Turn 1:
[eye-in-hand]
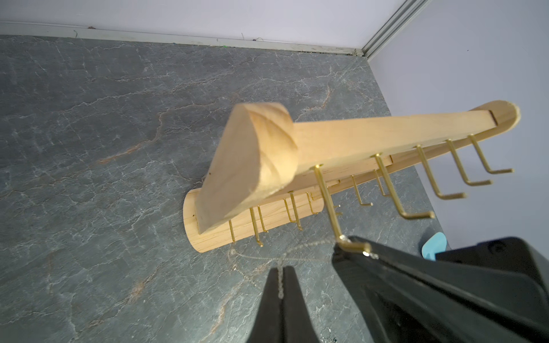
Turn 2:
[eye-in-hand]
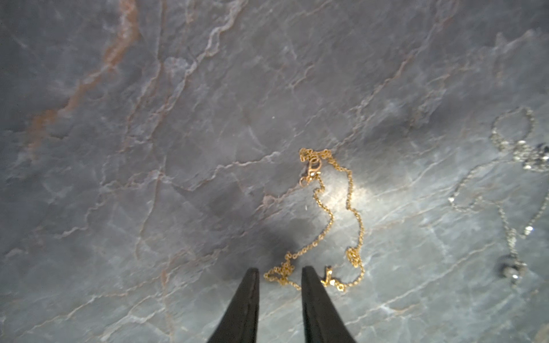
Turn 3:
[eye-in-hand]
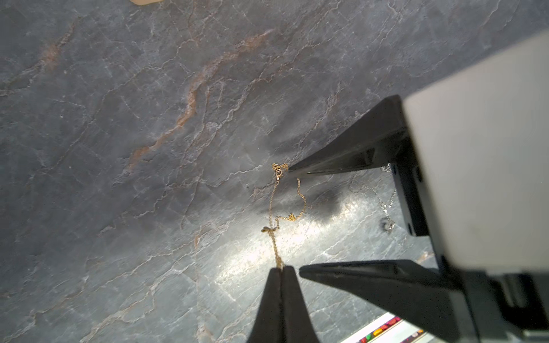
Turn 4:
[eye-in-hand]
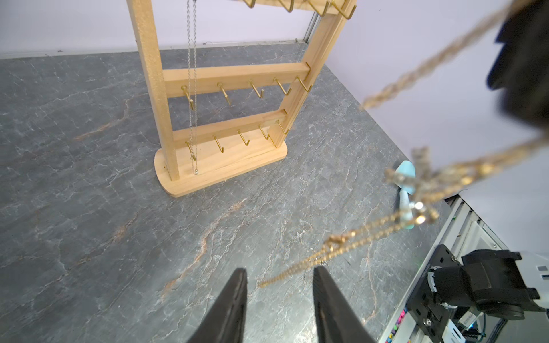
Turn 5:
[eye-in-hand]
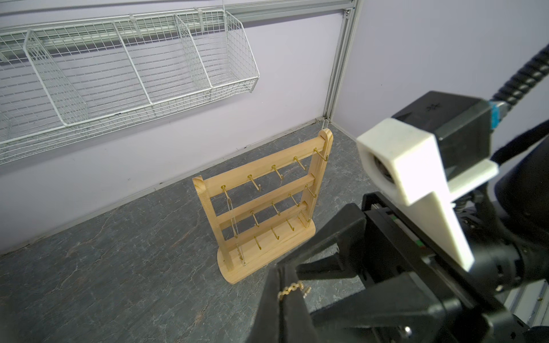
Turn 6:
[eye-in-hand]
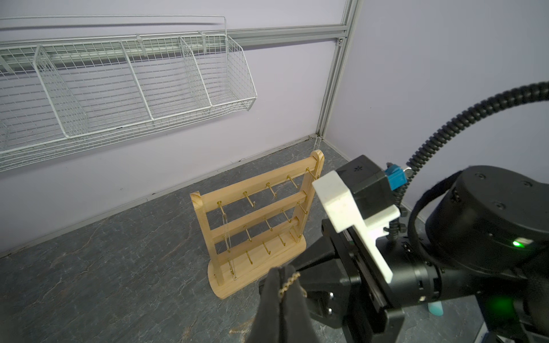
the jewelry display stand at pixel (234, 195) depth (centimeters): 29
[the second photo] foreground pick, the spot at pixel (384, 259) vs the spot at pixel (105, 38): spot at pixel (105, 38)
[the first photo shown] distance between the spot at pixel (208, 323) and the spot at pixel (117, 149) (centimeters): 26
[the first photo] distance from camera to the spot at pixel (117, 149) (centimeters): 28
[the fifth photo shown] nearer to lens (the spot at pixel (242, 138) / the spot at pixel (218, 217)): spot at pixel (218, 217)
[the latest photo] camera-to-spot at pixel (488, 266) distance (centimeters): 13
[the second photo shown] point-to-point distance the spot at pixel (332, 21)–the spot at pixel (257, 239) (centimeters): 10
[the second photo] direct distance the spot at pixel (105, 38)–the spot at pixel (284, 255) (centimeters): 12
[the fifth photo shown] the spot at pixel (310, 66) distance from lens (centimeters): 71
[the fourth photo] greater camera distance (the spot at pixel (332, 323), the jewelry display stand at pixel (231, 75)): jewelry display stand at pixel (231, 75)
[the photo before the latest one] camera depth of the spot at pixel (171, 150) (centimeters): 59
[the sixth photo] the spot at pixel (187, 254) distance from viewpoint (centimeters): 49
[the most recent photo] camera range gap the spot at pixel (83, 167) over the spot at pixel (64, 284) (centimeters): 6
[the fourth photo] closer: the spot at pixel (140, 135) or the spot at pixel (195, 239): spot at pixel (195, 239)
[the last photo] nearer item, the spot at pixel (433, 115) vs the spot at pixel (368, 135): spot at pixel (433, 115)
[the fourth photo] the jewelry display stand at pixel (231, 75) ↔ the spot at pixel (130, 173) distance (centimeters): 23
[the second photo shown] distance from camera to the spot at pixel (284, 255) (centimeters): 10
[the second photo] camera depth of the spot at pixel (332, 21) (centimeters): 8
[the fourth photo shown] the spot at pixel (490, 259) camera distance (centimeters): 30
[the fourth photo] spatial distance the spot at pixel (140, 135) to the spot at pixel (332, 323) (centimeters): 40
